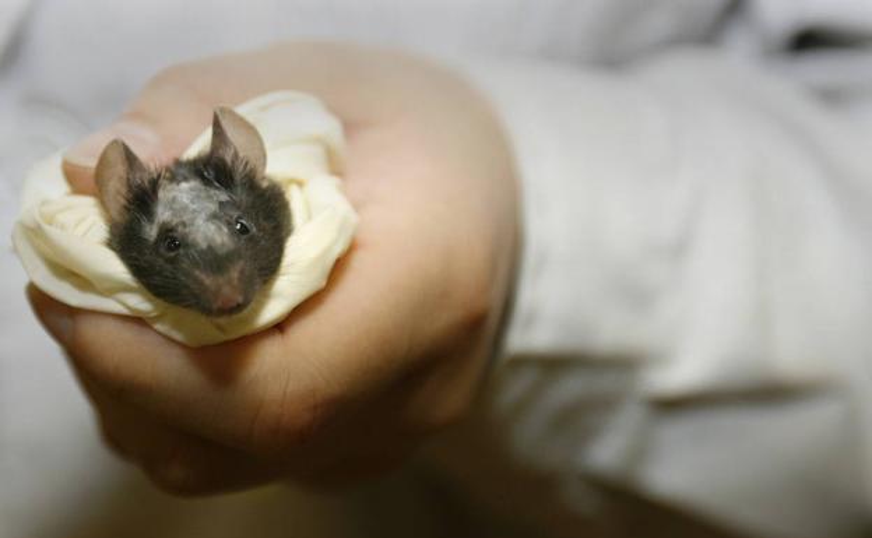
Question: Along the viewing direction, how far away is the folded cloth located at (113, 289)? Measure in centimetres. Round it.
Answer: Around 22 cm.

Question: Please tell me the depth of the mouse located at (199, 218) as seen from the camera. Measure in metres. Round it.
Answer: The depth is 0.21 m.

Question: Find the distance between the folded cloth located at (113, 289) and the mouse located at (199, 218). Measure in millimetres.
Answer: 19 mm or so.

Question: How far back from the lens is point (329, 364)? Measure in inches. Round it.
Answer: The depth is 10 in.

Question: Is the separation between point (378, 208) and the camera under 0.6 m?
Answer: yes

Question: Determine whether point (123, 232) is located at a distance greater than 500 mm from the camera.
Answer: no

